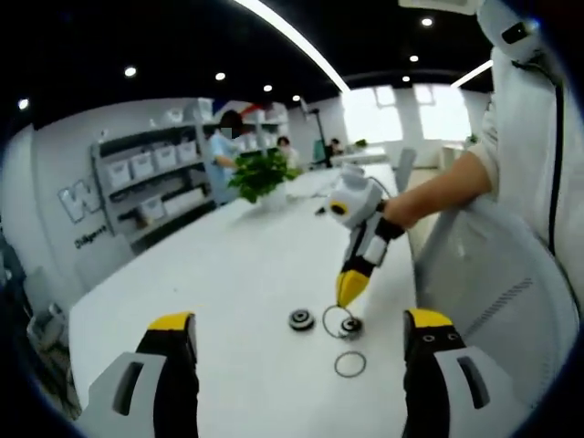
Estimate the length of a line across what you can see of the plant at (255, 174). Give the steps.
Actual span ≈ 27.2 cm
Opposite edges: (235, 187), (283, 157)
Apparent span = √((283 − 235)² + (187 − 157)²) = 57 px
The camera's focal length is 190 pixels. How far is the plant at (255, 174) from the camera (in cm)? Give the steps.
Distance from the camera = focal length × actual span / apparent span = 190 × 27.2 / 57 = 90.7 cm
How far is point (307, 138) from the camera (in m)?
5.177
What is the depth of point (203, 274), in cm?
52.5
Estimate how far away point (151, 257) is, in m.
0.738
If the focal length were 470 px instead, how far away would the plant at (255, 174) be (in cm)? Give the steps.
Distance from the camera = focal length × actual span / apparent span = 470 × 27.2 / 57 = 224.3 cm
